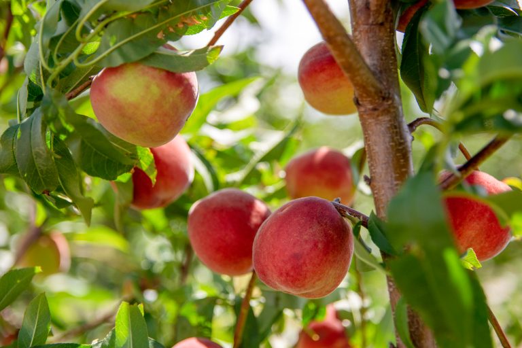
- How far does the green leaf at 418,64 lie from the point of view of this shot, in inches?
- The green leaf at 418,64 sits about 25 in away.
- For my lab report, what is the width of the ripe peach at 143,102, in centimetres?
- Around 8 cm, I'd say.
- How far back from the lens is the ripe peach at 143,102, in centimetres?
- Looks like 63 cm.
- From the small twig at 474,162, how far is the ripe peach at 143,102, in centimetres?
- Close to 24 cm.
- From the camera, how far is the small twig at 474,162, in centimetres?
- Looks like 54 cm.
